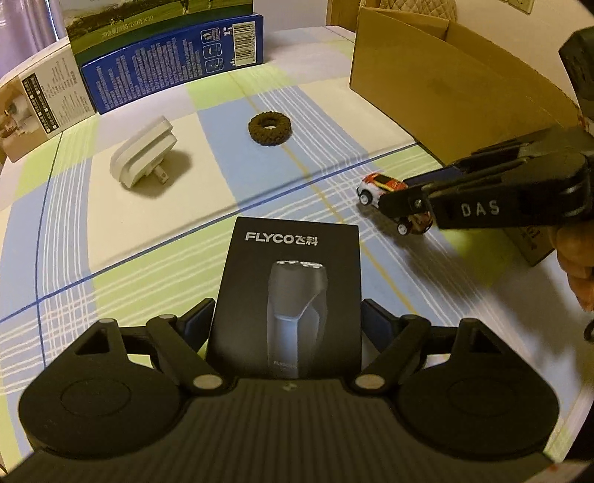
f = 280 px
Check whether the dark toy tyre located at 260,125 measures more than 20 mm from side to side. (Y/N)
Y
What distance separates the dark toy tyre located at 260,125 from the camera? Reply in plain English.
The dark toy tyre located at 260,125 sits about 288 mm away.
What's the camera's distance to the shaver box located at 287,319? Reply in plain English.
Somewhere near 127 mm.
